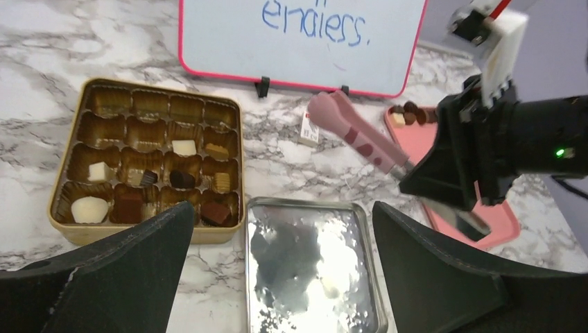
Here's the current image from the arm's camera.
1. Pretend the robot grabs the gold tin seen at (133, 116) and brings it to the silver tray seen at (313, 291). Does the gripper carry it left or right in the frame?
right
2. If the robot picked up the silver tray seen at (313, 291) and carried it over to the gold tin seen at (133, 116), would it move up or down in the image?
up
